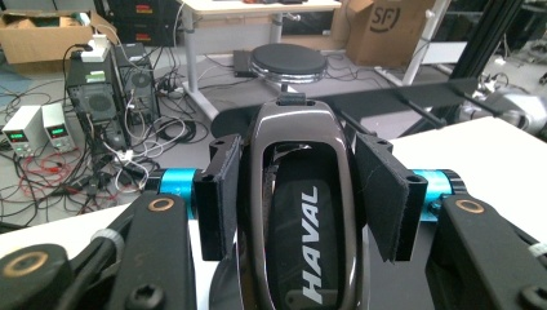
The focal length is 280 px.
Say how far the glossy dark key fob at (308, 257) is from pixel (523, 35). [m] Return JSON.
=> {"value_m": 4.571}
Say how far pixel (132, 94) is from pixel (299, 178). [m] Return JSON.
=> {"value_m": 1.501}
Say how far pixel (355, 278) is from pixel (22, 178). [m] Return JSON.
=> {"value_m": 1.552}
Say how far pixel (262, 200) is from pixel (311, 82). [m] Return JSON.
=> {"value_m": 1.019}
